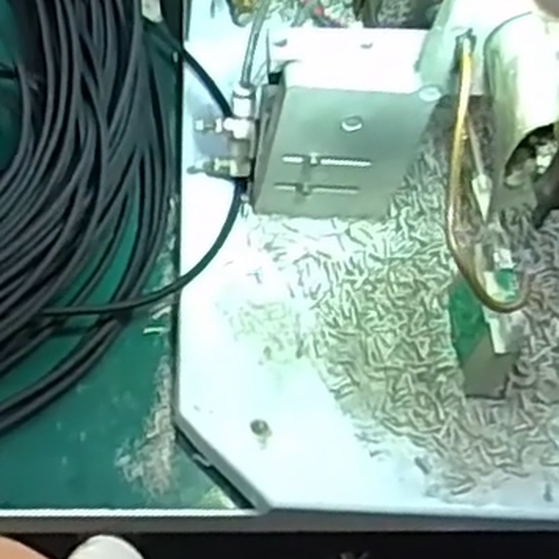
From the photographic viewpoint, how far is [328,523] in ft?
1.200

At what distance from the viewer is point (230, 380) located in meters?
0.382

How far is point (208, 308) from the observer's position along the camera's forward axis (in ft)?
1.312

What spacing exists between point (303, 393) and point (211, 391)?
0.121 feet

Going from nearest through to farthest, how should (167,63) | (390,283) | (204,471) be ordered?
(204,471) → (390,283) → (167,63)

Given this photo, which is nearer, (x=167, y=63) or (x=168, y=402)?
(x=168, y=402)

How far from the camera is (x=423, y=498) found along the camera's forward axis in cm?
36.7

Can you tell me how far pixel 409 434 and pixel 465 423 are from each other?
0.023 m

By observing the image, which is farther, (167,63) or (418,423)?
(167,63)

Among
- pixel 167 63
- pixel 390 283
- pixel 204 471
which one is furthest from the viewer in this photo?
pixel 167 63

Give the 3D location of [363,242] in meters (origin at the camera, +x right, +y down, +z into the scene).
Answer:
(0.037, -0.017, 0.430)

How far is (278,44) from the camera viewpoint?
1.206ft

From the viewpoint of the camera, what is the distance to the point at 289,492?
14.24 inches

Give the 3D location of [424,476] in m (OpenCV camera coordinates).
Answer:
(0.054, 0.074, 0.372)

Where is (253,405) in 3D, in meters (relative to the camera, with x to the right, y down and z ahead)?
(-0.011, 0.049, 0.377)

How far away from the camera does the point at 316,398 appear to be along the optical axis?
1.260ft

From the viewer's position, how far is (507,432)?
0.387 meters

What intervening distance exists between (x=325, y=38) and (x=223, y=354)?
13.3cm

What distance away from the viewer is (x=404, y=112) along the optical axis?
37.4 cm

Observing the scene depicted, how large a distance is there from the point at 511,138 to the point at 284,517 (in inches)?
6.34

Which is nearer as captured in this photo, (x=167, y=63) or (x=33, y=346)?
(x=33, y=346)

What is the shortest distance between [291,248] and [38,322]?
115mm

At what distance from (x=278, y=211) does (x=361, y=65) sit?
0.088 metres
